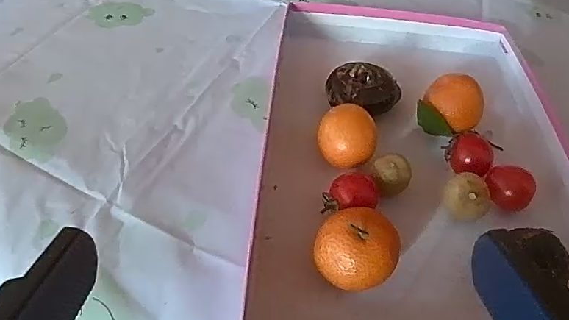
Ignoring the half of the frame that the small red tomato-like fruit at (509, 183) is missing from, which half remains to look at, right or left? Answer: right
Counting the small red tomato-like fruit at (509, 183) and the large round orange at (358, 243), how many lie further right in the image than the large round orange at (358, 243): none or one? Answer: one
